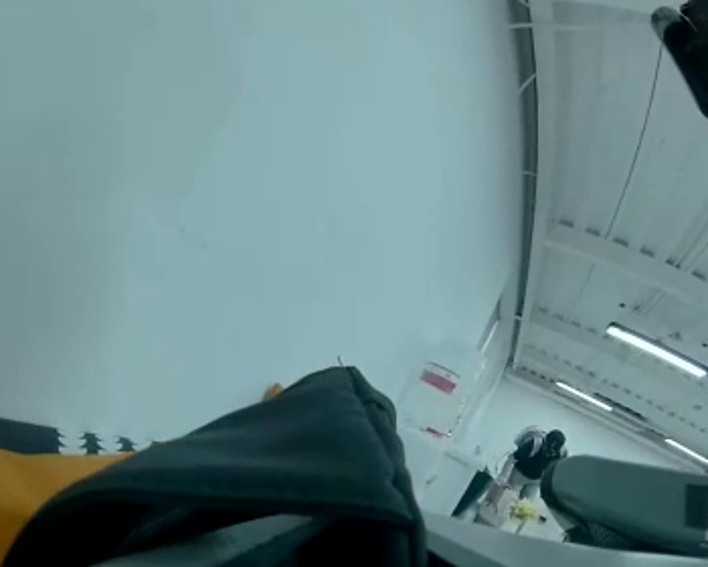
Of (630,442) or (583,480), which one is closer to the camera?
(583,480)

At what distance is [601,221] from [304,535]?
292.8 centimetres

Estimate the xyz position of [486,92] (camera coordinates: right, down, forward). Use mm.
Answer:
(565, -868, 1239)

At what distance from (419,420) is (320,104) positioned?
127.7cm

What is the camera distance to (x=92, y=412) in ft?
1.233

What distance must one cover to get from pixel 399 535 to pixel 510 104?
1.988 m

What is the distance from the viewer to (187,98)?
1.367ft

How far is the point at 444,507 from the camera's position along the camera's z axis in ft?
5.927

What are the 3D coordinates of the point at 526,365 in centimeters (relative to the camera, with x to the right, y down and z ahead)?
(327.0, 142.5, 510.2)

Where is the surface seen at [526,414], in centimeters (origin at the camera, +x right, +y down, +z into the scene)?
(324.9, 229.8, 480.9)

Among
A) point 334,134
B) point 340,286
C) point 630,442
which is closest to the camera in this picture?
point 334,134

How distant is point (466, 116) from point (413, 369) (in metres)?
1.141

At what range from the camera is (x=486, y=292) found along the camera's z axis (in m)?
2.247

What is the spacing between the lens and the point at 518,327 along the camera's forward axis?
13.966ft

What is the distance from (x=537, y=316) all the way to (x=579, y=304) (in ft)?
2.427

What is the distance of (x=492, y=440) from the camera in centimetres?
467.9

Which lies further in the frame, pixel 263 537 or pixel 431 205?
pixel 431 205

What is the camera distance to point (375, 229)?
0.892 metres

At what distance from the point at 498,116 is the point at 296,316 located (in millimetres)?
1446

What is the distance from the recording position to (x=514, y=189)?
6.650 ft

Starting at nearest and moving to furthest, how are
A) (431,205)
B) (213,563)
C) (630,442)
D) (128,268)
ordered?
(213,563), (128,268), (431,205), (630,442)

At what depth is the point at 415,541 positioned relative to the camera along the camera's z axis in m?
0.063

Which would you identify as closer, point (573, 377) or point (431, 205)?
point (431, 205)
